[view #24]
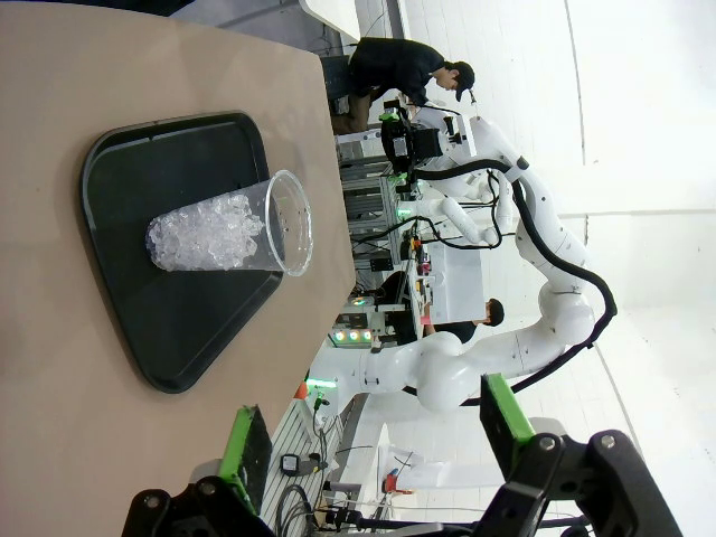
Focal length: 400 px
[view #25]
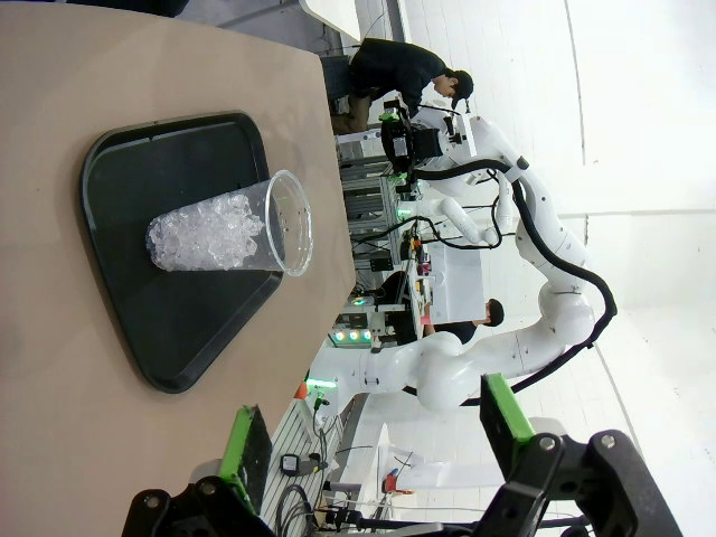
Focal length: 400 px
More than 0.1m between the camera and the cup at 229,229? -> Yes.
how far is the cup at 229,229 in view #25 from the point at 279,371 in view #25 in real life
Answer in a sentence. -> The segment joining the point at 279,371 in view #25 and the cup at 229,229 in view #25 has a length of 0.4m.
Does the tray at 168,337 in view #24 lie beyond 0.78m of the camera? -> No.
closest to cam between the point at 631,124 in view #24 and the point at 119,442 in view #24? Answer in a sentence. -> Comparing the point at 631,124 in view #24 with the point at 119,442 in view #24, the nearer to the camera is the point at 119,442 in view #24.
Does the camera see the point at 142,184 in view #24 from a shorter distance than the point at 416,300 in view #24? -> Yes.
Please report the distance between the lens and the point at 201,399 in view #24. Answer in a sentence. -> The range from the camera to the point at 201,399 in view #24 is 0.4m.
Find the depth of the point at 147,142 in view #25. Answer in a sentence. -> From the lens, the point at 147,142 in view #25 is about 0.3m away.
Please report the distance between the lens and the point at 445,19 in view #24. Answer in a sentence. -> The distance between the lens and the point at 445,19 in view #24 is 3.4m.
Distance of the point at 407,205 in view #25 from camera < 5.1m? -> Yes.
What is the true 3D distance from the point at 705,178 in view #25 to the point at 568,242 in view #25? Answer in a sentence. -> The distance separating the point at 705,178 in view #25 and the point at 568,242 in view #25 is roughly 4.3m.
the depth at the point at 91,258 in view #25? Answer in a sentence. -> From where the picture was taken, the point at 91,258 in view #25 is about 0.3m away.
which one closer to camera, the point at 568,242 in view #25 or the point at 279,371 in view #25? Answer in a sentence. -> Of the point at 568,242 in view #25 and the point at 279,371 in view #25, the lower depth value goes to the point at 279,371 in view #25.
